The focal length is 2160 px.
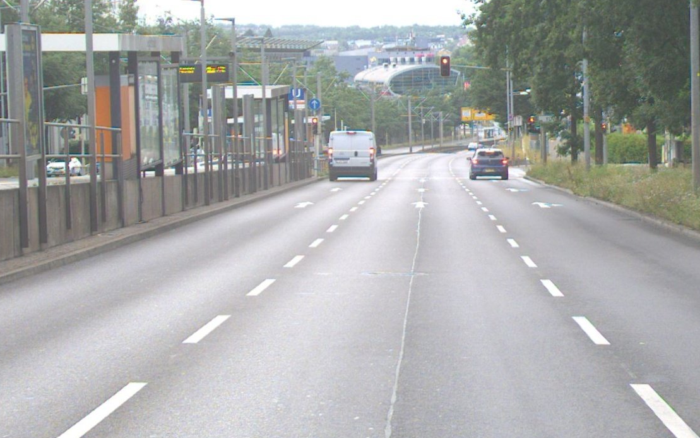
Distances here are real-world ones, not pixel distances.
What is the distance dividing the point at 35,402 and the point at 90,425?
1.28 m

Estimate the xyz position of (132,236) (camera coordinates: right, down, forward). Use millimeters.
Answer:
(-3525, 271, 35227)

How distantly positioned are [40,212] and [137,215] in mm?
9146

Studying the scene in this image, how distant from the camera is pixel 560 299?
22.8 m

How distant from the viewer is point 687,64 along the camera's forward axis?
4698 centimetres

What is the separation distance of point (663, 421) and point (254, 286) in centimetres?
1245

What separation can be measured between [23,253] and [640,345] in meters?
12.8

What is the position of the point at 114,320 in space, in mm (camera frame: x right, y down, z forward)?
(-2163, 930, 20046)

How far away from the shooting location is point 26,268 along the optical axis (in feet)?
86.7

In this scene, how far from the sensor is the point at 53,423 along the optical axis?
12464mm

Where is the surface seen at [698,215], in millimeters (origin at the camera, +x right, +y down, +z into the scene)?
(6652, -73, 41043)

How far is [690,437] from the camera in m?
11.9

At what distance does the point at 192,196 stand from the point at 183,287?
22.2 m

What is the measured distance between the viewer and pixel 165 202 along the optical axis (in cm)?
4247

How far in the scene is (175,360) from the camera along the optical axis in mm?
16023

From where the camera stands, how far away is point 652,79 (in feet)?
189

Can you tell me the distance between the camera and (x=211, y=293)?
77.1ft
